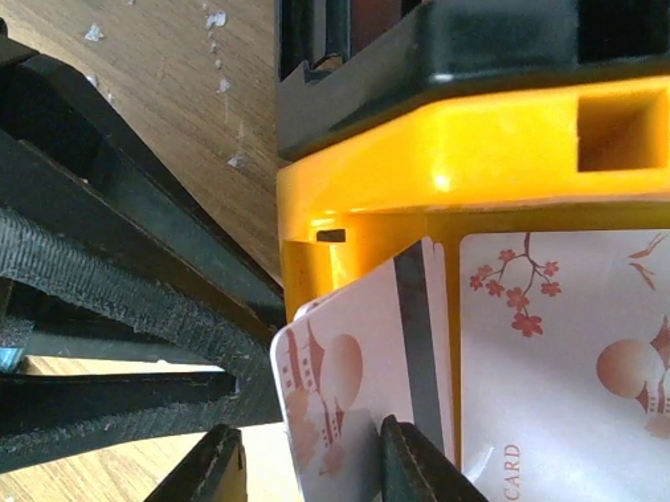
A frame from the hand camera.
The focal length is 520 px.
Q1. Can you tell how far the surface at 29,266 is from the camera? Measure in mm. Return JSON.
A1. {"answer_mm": 68}

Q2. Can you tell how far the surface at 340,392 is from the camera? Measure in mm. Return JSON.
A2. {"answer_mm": 76}

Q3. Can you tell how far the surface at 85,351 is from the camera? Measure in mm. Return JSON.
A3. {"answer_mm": 121}

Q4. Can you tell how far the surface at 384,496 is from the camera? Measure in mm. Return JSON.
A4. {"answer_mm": 85}

